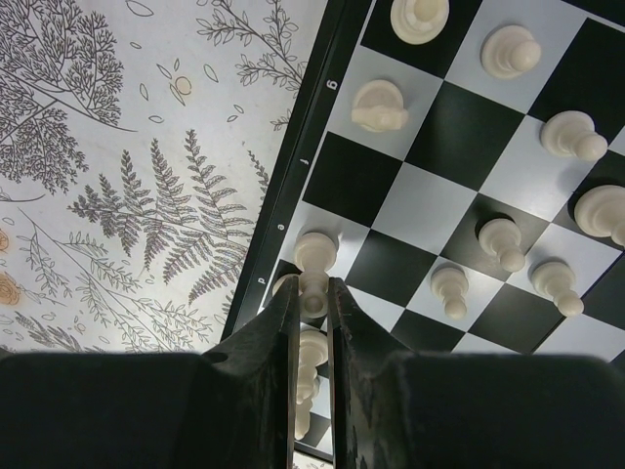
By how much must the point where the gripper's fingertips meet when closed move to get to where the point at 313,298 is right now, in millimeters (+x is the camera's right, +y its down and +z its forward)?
(1, 3, -6)

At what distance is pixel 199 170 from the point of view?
0.18 m

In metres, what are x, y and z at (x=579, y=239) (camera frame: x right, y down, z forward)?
(0.105, 0.001, 0.151)

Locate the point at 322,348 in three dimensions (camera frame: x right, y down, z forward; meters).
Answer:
(0.003, 0.055, 0.192)

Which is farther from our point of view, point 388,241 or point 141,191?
point 141,191

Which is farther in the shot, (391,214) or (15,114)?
(15,114)

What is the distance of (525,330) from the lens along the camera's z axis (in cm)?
17.5

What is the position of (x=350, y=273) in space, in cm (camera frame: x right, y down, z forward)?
(1.5, 1.6, 17.5)

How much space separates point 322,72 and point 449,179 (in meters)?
0.06

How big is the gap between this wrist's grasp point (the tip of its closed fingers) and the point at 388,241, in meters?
0.04

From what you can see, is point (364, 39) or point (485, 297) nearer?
point (364, 39)

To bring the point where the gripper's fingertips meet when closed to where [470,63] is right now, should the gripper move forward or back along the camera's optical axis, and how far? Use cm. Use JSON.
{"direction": "back", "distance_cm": 2.1}

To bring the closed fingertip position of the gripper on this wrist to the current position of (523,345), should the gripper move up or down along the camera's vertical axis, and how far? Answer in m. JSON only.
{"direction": "down", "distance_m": 0.031}

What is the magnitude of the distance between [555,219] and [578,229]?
0.01 meters

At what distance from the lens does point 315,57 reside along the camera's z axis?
0.448 ft

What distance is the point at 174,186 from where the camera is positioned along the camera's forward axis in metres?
0.19

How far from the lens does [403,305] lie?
7.05 inches

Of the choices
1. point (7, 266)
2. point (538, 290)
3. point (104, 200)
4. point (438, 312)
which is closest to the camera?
point (538, 290)

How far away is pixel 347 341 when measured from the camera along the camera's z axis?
84 mm

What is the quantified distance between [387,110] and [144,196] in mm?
137

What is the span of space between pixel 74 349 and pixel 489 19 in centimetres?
30.1

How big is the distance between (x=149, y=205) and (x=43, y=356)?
17.5cm

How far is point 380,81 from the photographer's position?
13.1 cm

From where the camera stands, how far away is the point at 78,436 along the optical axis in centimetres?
3.0

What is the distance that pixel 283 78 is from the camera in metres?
0.16

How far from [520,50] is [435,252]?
0.08 metres

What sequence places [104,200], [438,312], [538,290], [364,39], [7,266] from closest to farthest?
1. [364,39]
2. [538,290]
3. [438,312]
4. [104,200]
5. [7,266]
